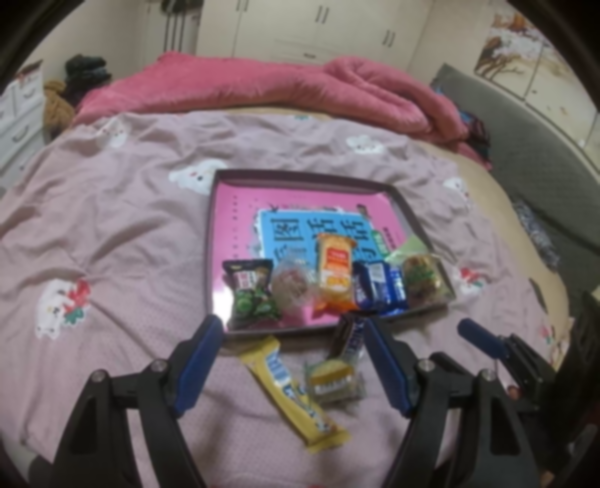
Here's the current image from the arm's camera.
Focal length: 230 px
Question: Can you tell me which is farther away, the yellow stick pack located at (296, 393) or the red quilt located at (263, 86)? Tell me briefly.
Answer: the red quilt

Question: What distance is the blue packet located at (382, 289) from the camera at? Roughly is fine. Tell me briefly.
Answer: I'd say 240 mm.

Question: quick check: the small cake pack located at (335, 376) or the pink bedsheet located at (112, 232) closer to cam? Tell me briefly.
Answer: The small cake pack sits closer.

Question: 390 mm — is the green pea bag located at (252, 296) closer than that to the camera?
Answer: yes

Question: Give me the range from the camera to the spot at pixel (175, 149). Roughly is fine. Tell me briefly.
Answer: Looks like 327 mm.

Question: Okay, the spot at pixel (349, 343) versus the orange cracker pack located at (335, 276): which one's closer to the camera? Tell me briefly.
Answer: The closer one is the spot at pixel (349, 343).

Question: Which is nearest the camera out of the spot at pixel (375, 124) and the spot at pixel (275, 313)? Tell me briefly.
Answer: The spot at pixel (275, 313) is closest.

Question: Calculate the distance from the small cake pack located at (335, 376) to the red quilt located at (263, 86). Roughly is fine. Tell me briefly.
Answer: It's about 701 mm.

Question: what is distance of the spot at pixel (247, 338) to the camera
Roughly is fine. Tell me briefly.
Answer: It's 186 mm away.

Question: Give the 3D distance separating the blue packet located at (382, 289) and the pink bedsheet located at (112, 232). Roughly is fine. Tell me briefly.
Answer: About 318 mm, straight-line.

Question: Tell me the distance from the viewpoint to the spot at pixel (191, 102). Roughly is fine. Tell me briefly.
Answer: 460 mm.

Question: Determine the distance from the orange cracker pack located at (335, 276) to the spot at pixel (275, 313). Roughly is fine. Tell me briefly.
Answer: That's roughly 74 mm.

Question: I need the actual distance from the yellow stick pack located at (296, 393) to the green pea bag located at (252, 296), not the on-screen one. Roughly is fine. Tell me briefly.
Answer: Straight line: 92 mm.

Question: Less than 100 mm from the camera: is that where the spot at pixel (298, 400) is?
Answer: no

